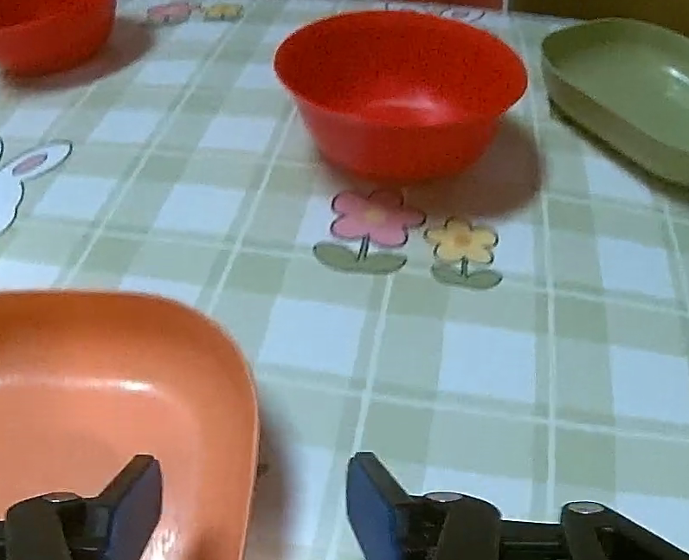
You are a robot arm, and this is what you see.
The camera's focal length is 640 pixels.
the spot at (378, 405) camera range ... 23.3 centimeters.
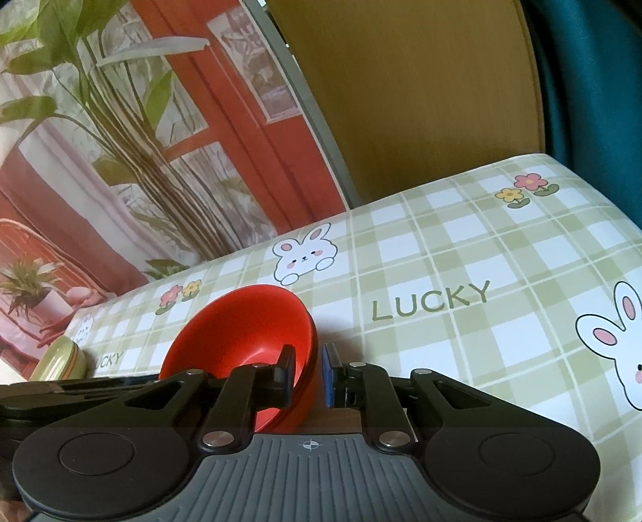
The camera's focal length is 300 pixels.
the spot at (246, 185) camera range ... 37.5 centimeters.
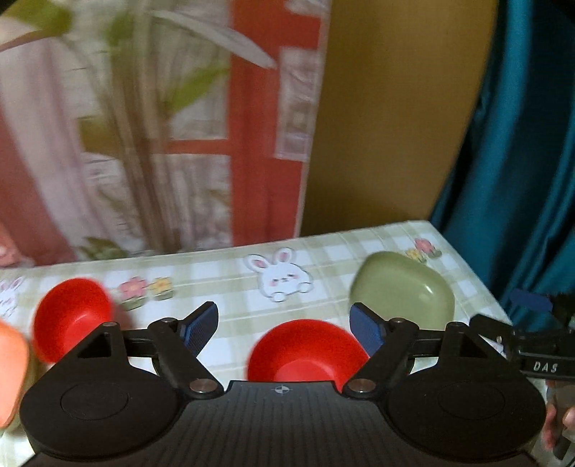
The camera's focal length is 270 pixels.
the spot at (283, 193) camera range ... 40.4 centimeters.
